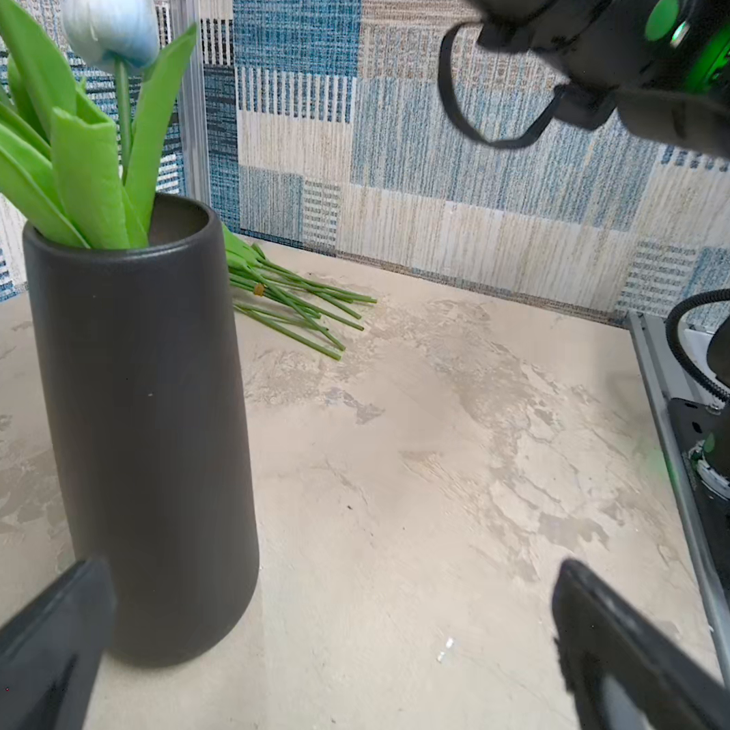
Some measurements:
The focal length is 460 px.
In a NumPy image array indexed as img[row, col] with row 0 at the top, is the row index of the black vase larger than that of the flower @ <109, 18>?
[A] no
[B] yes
B
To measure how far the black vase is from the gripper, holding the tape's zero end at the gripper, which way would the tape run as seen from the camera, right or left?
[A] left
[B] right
A
